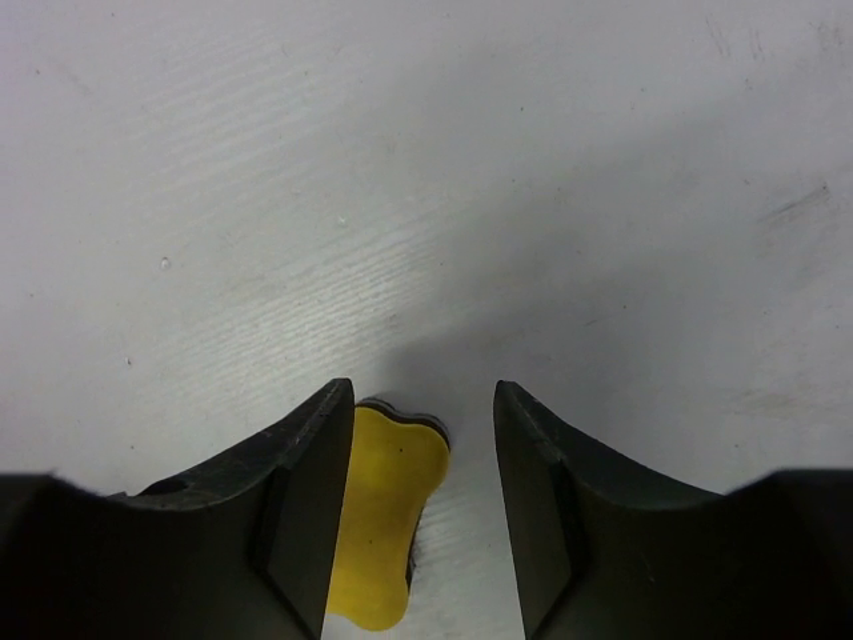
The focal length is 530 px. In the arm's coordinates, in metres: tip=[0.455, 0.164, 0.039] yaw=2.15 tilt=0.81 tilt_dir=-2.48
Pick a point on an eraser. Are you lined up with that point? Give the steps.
Eraser: at (387, 512)
Spot straight below the gripper: (423, 366)
Error right in the image ~ -0.010 m
Error up in the image ~ -0.044 m
Image right, in the arm's axes = (cos(yaw), sin(yaw)) = (cos(2.15), sin(2.15)) = (-0.547, 0.837)
Image up, in the arm's axes = (-sin(yaw), cos(yaw)) = (-0.837, -0.547)
Move = error right * image right + error up * image up = -0.010 * (-0.547, 0.837) + (-0.044) * (-0.837, -0.547) = (0.042, 0.016) m
New position = tip + move = (0.455, 0.164) + (0.042, 0.016) = (0.497, 0.180) m
Distance to move = sqrt(0.042**2 + 0.016**2) = 0.045 m
Lined up (within 0.02 m)? 0.045 >= 0.02, so no
